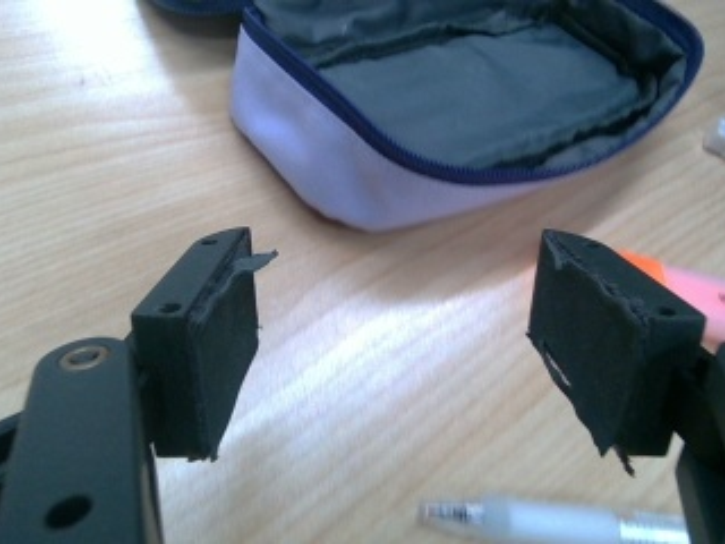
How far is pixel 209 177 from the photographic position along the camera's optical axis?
0.19m

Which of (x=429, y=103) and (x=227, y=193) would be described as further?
(x=429, y=103)

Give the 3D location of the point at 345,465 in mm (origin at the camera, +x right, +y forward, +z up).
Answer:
(-5, 139, -55)

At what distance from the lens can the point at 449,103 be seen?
231 millimetres

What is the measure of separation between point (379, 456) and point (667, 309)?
93mm

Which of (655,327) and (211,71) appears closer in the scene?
(655,327)

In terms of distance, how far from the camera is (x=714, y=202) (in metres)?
0.24

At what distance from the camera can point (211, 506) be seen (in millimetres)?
128

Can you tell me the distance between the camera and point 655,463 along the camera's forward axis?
0.509ft

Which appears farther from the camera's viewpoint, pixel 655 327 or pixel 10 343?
pixel 10 343

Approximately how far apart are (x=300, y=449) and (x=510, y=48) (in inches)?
9.29

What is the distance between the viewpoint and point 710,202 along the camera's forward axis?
235 mm

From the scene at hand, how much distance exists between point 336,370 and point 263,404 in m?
0.02

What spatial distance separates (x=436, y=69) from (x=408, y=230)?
102 millimetres

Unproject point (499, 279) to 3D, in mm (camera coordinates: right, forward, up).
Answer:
(52, 186, -3)

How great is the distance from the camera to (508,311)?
7.03 inches

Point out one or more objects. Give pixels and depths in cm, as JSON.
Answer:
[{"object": "pen", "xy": [542, 520], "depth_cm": 13.2}]

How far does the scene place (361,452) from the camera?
14.2 centimetres
